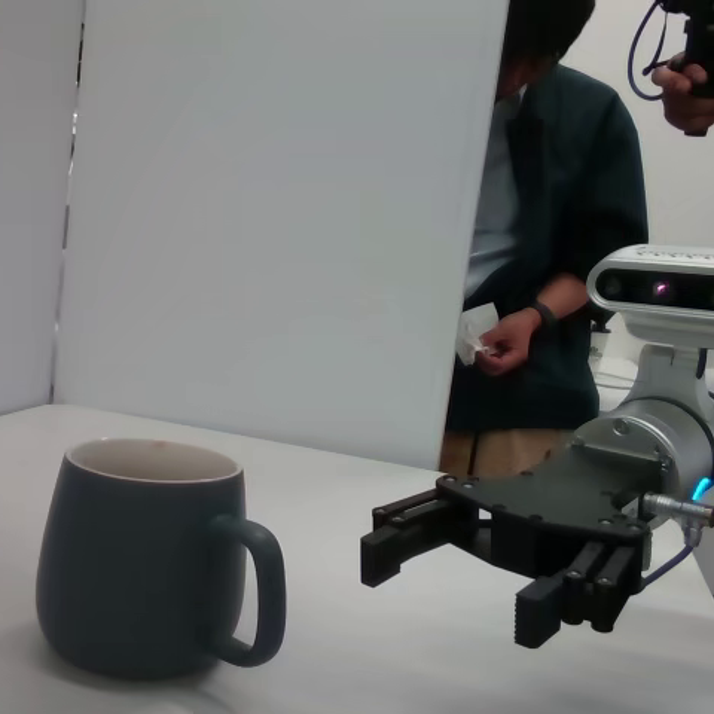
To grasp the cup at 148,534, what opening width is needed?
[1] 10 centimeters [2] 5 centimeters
1
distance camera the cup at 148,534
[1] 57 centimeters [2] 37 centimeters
2
